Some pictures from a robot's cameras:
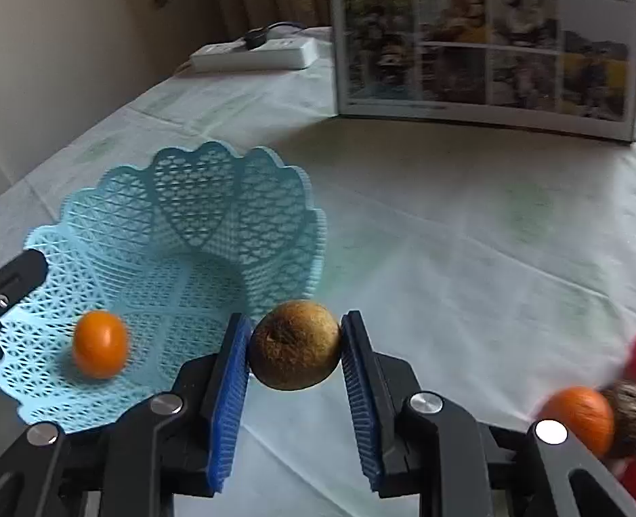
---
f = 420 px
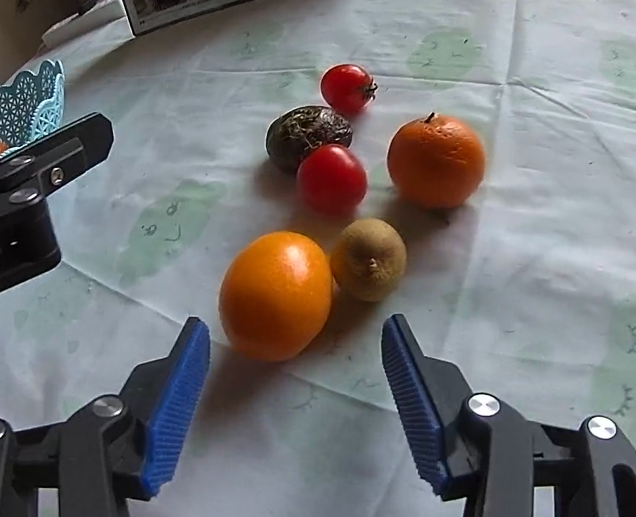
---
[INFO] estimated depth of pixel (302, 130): 180 millimetres.
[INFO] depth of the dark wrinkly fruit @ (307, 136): 179 millimetres.
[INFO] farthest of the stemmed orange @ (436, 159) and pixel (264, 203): Pixel (264, 203).
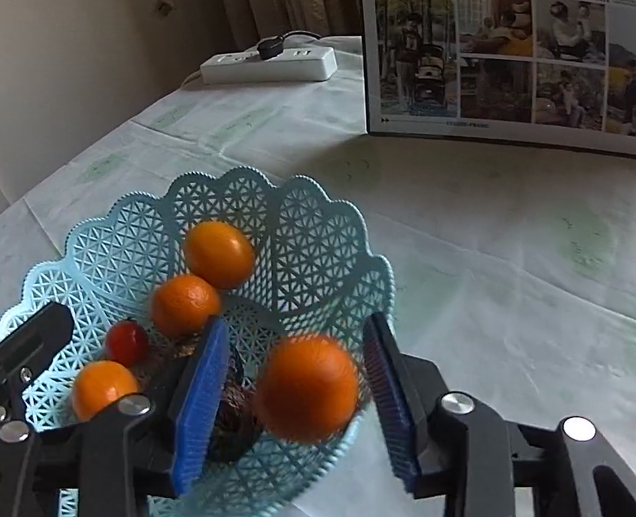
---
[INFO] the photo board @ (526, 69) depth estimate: 281 millimetres.
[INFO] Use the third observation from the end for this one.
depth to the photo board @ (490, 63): 312 millimetres.
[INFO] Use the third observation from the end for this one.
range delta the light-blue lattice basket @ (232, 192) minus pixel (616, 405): 135 millimetres.
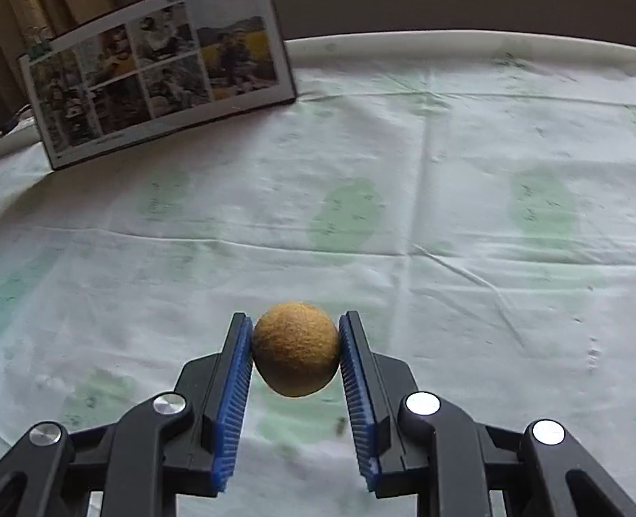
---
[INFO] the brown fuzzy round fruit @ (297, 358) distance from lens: 110 millimetres.
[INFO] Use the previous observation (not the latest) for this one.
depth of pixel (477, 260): 241 millimetres.
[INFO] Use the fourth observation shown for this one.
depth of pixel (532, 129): 279 millimetres.
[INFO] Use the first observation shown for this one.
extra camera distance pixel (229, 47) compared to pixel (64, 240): 269 millimetres.
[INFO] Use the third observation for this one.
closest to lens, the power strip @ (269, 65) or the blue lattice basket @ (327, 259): The blue lattice basket.
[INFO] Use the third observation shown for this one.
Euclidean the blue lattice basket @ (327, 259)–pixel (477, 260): 95 millimetres.
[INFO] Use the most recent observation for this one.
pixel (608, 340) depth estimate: 161 millimetres.
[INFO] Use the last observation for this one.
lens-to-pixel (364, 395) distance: 88 millimetres.
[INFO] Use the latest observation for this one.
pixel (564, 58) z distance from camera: 340 millimetres.
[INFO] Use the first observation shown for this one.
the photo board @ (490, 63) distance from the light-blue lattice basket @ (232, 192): 245 millimetres.
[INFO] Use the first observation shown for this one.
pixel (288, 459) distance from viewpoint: 186 millimetres.
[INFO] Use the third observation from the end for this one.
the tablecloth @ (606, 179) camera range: 149 millimetres.
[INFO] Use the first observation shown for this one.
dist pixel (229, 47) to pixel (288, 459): 543 millimetres.
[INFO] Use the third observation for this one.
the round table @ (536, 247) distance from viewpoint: 239 millimetres.
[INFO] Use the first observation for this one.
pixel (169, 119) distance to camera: 458 millimetres.
